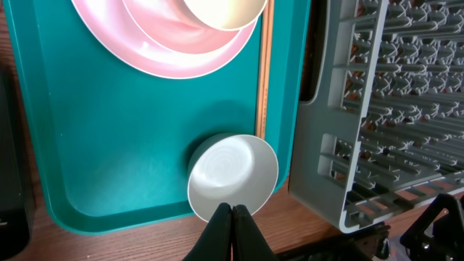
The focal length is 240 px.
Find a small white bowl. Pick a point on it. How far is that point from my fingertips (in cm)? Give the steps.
Where the fingertips would meet: pixel (230, 214), depth ~ 9.5 cm
Small white bowl: pixel (234, 164), depth ~ 32.6 cm
Ahead = object depth - fingertip depth = 32.6 - 9.5 = 23.1 cm
Right of the fingertips ~ 0.3 cm
Down from the fingertips ~ 1.2 cm
Straight-line distance = sqrt(ahead**2 + right**2 + down**2) = sqrt(23.1**2 + 0.3**2 + 1.2**2) = 23.1 cm
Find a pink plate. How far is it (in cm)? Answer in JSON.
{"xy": [104, 14], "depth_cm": 21.1}
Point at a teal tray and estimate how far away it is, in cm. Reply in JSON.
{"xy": [121, 122], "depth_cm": 25.6}
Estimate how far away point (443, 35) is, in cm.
39.7
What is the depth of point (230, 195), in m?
0.33
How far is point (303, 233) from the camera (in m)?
0.44
